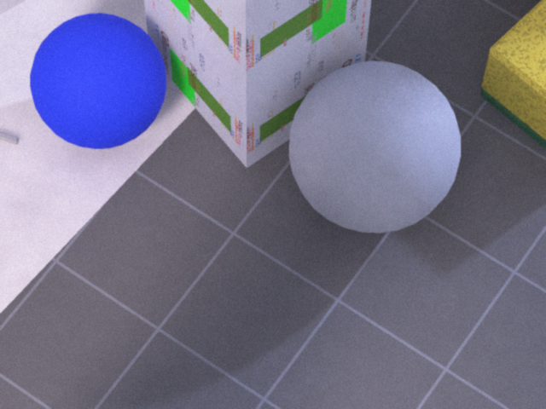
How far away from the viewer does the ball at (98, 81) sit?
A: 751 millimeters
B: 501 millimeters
A
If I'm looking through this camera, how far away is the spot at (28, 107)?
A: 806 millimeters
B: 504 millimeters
A
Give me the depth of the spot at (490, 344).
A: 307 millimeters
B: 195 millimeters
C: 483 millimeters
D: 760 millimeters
D
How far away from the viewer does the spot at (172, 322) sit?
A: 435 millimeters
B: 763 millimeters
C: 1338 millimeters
B
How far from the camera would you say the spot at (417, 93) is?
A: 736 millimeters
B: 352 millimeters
A
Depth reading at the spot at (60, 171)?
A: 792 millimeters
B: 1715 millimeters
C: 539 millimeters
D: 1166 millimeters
A
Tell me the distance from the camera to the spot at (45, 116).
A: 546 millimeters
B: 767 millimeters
B
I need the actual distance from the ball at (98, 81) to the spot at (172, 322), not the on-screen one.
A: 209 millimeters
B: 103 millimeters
B
